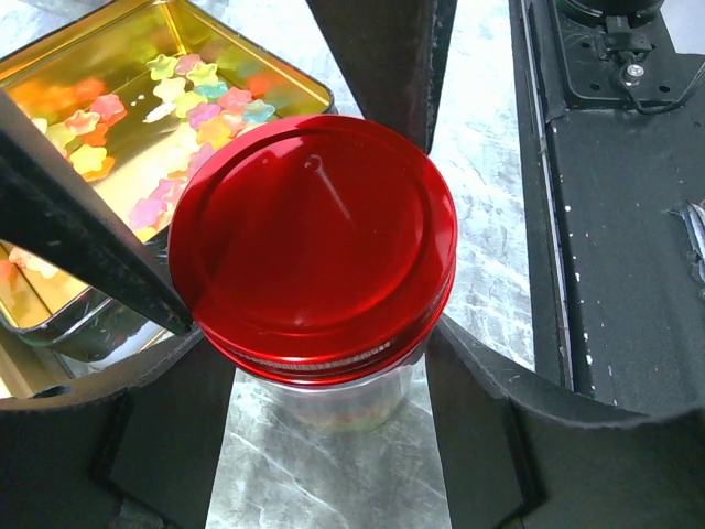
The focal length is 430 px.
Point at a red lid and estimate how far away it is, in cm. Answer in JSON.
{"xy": [314, 231], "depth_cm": 8.9}
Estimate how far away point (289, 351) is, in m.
0.078
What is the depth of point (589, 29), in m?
0.285
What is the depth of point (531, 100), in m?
0.275
